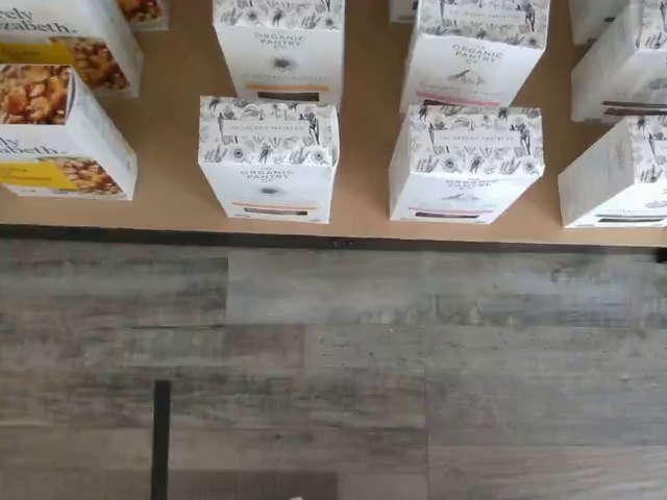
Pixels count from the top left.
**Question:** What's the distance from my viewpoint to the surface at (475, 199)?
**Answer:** 0.637 m

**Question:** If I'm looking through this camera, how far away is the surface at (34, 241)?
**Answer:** 0.790 m

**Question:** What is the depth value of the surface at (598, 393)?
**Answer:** 0.774 m

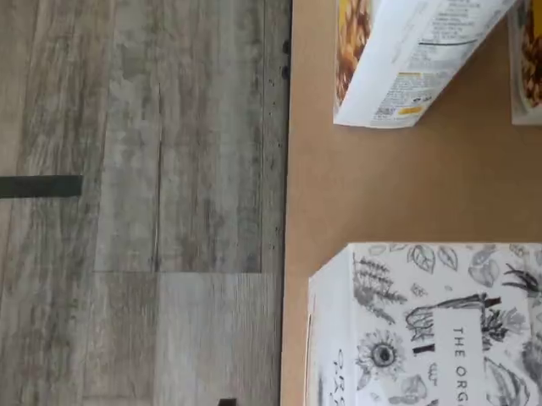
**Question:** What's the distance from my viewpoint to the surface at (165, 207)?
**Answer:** 0.426 m

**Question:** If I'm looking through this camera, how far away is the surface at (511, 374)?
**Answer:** 0.155 m

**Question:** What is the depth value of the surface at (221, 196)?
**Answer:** 0.429 m

